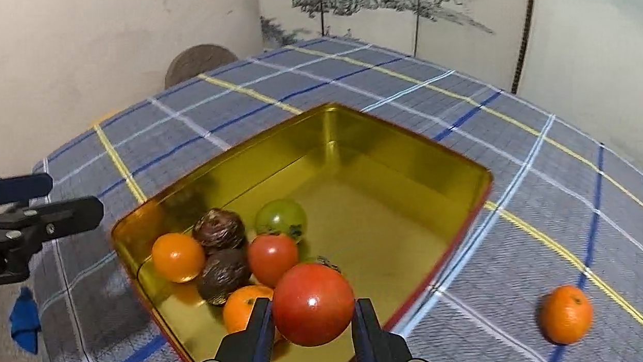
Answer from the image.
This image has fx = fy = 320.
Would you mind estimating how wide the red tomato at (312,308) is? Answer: About 2.9 cm.
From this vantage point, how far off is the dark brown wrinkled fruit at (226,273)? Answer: 18.6 cm from the camera.
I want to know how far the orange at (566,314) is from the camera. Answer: The depth is 14.9 cm.
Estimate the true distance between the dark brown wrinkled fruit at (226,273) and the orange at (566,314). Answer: Approximately 22.2 cm.
